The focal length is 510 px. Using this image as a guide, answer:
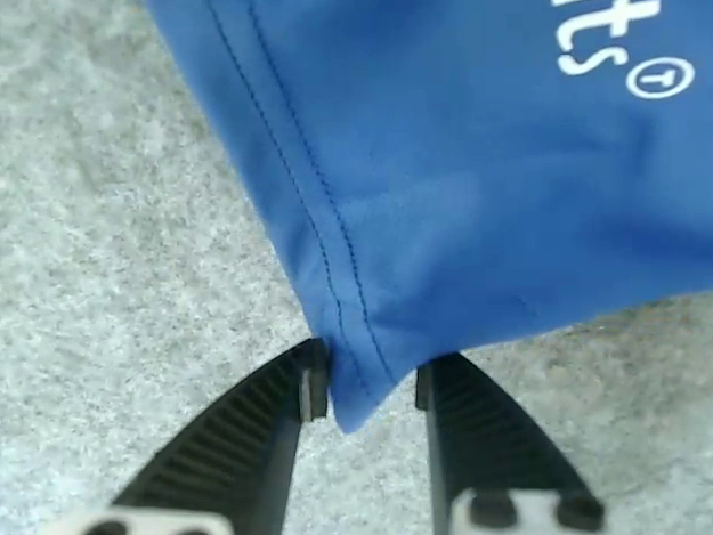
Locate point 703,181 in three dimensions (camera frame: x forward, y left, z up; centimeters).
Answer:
(13.5, -9.1, 2.2)

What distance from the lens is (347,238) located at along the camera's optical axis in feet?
0.448

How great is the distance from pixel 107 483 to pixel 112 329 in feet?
0.243

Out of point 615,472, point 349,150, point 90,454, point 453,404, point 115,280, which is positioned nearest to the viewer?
point 453,404

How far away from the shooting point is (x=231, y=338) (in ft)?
0.540

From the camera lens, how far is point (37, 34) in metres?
0.115

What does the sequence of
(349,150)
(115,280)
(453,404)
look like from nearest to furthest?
1. (453,404)
2. (349,150)
3. (115,280)

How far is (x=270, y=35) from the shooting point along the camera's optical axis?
4.44 inches

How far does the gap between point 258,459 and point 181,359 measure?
3.38 inches

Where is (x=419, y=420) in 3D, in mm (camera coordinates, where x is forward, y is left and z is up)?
(192, -23, -57)

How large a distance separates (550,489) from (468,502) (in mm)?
15

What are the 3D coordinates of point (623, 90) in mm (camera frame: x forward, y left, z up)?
(125, -65, 43)

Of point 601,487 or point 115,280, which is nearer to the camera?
point 115,280

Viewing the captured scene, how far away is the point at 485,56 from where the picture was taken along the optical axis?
0.391ft

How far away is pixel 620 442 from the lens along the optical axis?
0.212 metres

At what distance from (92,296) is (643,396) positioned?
198mm

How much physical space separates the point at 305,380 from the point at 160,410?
0.084 meters

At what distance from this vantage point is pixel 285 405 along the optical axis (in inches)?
4.21

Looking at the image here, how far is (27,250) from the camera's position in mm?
142

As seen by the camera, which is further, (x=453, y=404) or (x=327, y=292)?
(x=327, y=292)

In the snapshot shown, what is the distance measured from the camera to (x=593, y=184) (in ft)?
0.445

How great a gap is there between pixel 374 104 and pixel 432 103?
14 mm
